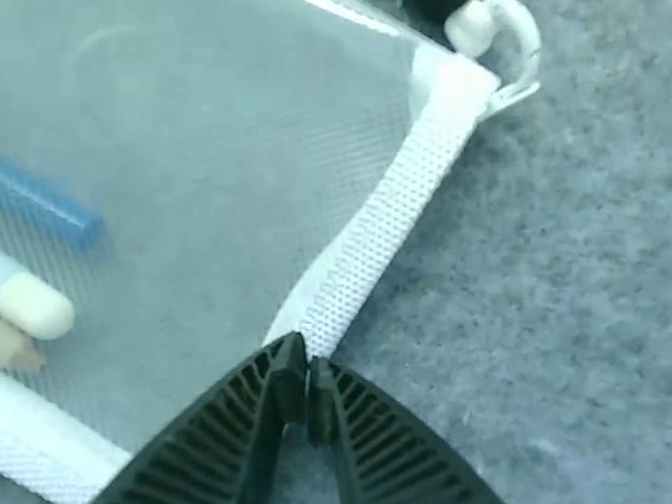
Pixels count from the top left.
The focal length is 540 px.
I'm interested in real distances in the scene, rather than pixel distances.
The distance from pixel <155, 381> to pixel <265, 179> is 5.7 centimeters.
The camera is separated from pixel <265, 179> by 13.8 centimeters.
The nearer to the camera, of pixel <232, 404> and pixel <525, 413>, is pixel <232, 404>.
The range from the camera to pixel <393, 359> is 14.3 centimeters.
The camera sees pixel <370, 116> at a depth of 13.6 centimeters.
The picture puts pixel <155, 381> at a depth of 13.4 centimeters.
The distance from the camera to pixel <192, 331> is 13.5 centimeters.
